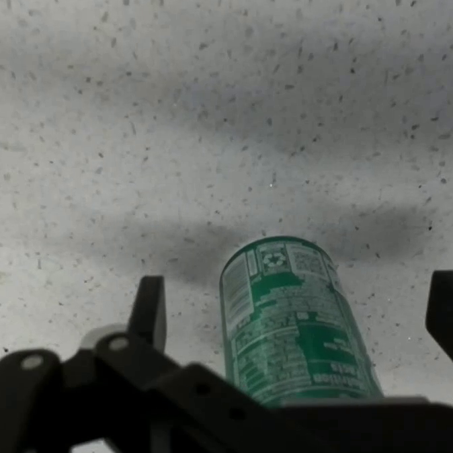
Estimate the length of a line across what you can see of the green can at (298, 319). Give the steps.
Real size ~ 5.2 cm
Edge pixels: (221, 323), (354, 317)
Size in the image = sqrt((354 - 221)**2 + (323 - 317)**2) = 133 px
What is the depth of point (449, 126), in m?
0.190
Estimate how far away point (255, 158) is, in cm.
19.7
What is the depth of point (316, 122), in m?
0.188
